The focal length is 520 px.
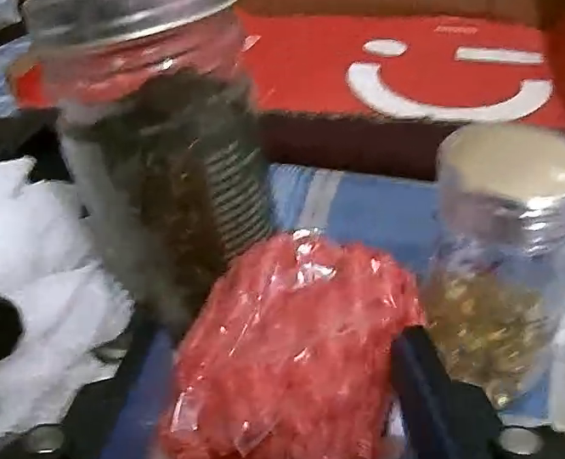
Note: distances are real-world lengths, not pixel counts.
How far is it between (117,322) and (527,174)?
12.2cm

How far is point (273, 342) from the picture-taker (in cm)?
10.9

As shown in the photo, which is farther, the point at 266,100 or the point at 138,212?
the point at 266,100

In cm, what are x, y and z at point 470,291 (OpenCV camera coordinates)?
(4.7, 1.6, 12.6)

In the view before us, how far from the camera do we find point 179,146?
12.6cm

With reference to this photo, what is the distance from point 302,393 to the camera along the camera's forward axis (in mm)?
103

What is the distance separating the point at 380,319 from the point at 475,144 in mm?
50

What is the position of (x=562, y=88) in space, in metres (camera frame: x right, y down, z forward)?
(0.181, -0.088, 0.294)

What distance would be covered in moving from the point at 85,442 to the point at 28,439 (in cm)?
1.0

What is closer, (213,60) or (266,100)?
(213,60)

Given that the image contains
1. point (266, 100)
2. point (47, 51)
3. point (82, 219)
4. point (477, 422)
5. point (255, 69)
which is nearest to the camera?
point (477, 422)

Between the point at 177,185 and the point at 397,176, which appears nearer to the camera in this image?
the point at 177,185

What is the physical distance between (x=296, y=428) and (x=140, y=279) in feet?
0.24

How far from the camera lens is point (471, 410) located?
85 mm

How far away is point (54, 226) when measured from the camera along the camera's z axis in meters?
0.14

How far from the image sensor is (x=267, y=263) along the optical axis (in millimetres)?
119

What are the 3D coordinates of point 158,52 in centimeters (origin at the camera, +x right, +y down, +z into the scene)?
(-2.8, -4.0, 11.1)

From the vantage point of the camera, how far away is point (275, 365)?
0.346 ft

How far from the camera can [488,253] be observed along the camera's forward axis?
11.6 cm

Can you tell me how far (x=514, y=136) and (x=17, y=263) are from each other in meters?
0.14

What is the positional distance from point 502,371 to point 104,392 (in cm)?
10.8

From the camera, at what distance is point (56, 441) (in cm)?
7.4

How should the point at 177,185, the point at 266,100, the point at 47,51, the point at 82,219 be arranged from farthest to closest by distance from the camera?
1. the point at 266,100
2. the point at 82,219
3. the point at 177,185
4. the point at 47,51
